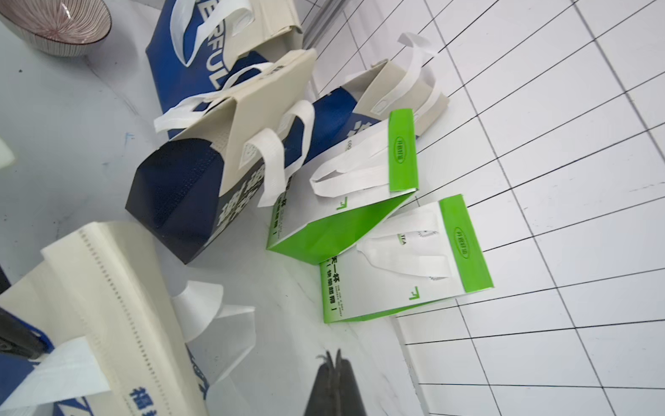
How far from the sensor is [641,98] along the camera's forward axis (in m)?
0.359

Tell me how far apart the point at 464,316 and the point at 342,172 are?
1.198 feet

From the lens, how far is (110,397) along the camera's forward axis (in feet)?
0.443

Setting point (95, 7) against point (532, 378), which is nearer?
point (95, 7)

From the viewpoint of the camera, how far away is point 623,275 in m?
0.374

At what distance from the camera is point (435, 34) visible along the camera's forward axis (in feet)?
1.778

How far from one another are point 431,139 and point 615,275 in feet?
1.091

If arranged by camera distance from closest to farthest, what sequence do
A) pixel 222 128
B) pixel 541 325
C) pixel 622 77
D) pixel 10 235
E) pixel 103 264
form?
1. pixel 103 264
2. pixel 222 128
3. pixel 10 235
4. pixel 622 77
5. pixel 541 325

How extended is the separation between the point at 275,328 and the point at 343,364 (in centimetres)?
37.3

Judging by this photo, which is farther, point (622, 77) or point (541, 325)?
point (541, 325)

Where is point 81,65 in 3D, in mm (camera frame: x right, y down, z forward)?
(-344, -182, 395)

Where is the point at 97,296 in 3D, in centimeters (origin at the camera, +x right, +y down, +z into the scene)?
(-10.6, 3.7, 12.7)

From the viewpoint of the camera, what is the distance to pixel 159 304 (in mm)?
137

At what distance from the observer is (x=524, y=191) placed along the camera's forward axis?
450mm

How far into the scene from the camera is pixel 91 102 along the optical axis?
386 millimetres

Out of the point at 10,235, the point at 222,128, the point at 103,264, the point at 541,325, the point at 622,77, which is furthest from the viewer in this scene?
the point at 541,325

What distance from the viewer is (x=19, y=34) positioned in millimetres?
330

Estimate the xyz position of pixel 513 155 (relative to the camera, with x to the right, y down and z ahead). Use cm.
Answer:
(29.3, -7.9, 45.9)

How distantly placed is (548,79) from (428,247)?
0.300 meters

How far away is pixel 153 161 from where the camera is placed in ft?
0.910

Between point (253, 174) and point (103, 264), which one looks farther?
point (253, 174)

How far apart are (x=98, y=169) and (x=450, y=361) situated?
647 millimetres

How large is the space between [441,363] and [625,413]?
259mm
